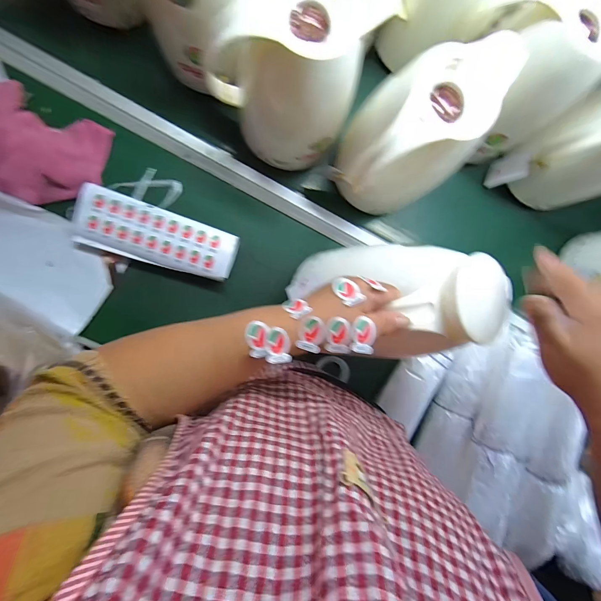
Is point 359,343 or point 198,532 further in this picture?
point 359,343

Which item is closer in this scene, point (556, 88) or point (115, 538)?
point (115, 538)

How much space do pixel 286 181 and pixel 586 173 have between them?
473 millimetres

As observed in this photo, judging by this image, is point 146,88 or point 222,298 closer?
point 222,298

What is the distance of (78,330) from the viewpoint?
504 millimetres

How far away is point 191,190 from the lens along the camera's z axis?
525 millimetres

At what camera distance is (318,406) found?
31.4 cm

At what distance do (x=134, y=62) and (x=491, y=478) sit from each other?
1.002 meters

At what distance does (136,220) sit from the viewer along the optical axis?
1.599 feet

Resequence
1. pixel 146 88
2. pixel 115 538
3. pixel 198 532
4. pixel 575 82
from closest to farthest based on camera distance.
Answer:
pixel 115 538, pixel 198 532, pixel 575 82, pixel 146 88

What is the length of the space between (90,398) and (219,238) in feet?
1.001

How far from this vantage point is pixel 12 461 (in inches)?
7.83

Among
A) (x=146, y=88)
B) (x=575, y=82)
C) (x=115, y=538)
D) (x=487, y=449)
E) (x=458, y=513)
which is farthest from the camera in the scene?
(x=146, y=88)

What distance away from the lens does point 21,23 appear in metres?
0.534

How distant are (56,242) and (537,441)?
845 millimetres

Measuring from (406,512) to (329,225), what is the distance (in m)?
0.422

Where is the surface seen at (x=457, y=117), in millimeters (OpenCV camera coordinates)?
(178, -208, 370)

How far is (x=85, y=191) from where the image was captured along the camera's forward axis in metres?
0.481

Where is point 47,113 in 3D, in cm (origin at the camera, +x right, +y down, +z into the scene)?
(-37.6, -27.8, 48.3)

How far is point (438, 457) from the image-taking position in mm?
569

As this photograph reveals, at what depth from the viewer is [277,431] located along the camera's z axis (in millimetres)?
268

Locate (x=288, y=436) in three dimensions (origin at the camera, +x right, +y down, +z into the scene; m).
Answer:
(-0.010, 0.111, 0.265)

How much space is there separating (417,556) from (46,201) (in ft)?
2.022
